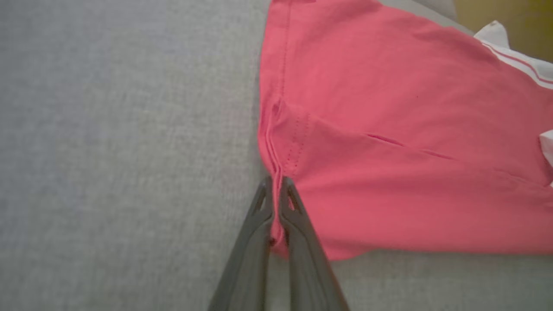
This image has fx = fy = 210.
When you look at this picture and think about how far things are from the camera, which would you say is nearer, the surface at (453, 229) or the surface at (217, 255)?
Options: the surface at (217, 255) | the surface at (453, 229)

the surface at (217, 255)

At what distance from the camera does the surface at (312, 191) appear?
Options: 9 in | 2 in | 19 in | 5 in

5 in

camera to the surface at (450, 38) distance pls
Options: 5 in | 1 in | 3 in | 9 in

9 in

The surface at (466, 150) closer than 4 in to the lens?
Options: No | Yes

No

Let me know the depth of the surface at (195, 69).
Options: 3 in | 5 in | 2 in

5 in

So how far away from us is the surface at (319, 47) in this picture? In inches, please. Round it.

6 in.

